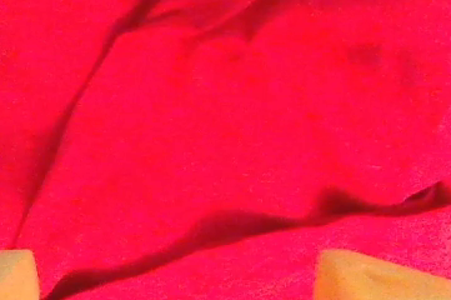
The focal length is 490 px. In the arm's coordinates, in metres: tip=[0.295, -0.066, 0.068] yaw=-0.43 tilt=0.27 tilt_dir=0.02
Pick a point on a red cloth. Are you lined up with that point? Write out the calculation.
Red cloth: pixel (171, 43)
Where the gripper would land: (136, 171)
Gap right in the image ≈ 0.011 m
Gap up in the image ≈ 0.035 m
Image right, in the arm's axes = (cos(yaw), sin(yaw)) = (cos(-0.43), sin(-0.43)) = (0.909, -0.417)
Image up, in the arm's axes = (-sin(yaw), cos(yaw)) = (0.417, 0.909)
Move = gap right × image right + gap up × image up = 0.011 × (0.909, -0.417) + 0.035 × (0.417, 0.909) = (0.025, 0.027) m
Target = tip + move = (0.295, -0.066) + (0.025, 0.027) = (0.320, -0.039) m
Distance to move = √(0.025² + 0.027²) = 0.037 m
Lined up (within 0.02 m)? 0.037 ≥ 0.02, so no
